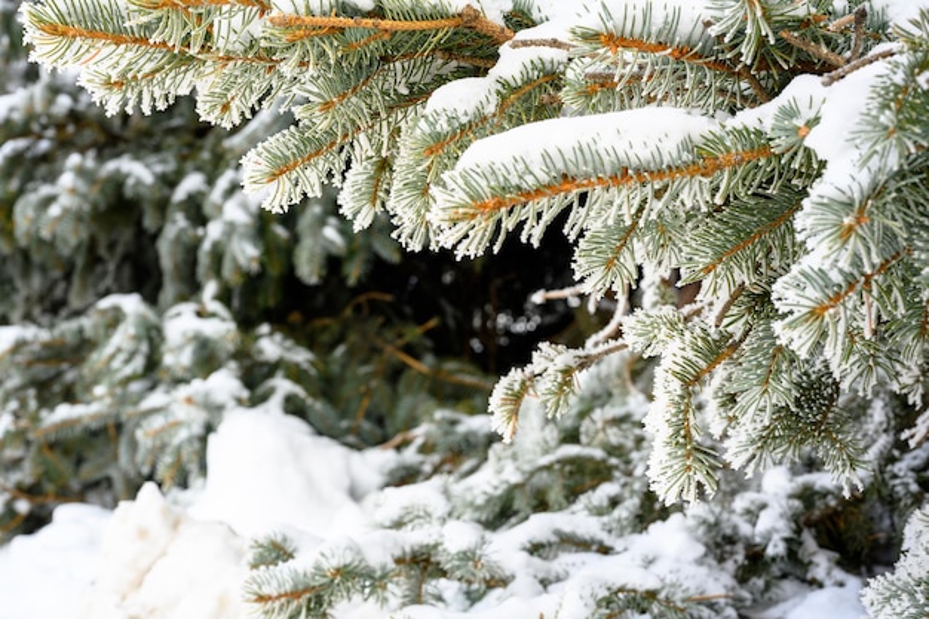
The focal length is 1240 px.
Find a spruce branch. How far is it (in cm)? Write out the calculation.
Location: (609, 181)
Edges: (448, 214), (772, 152)
Apparent size = √((772 − 448)² + (214 − 152)²) = 330 px
Real size ≈ 21.9 cm
Distance from the camera = focal length × real size / apparent size = 1240 × 21.9 / 330 = 82.3 cm
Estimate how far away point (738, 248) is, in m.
0.901
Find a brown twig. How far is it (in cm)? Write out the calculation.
Location: (857, 66)
Edges: (822, 82), (898, 49)
Apparent size = √((898 − 822)² + (82 − 49)²) = 83 px
Real size ≈ 5.4 cm
Distance from the camera = focal length × real size / apparent size = 1240 × 5.4 / 83 = 80.7 cm
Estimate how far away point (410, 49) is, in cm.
96.6
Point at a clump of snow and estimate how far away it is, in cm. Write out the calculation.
Location: (588, 137)
Edges: (460, 158), (713, 122)
Apparent size = √((713 − 460)² + (158 − 122)²) = 256 px
Real size ≈ 17.3 cm
Distance from the camera = focal length × real size / apparent size = 1240 × 17.3 / 256 = 83.8 cm
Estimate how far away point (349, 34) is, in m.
0.892
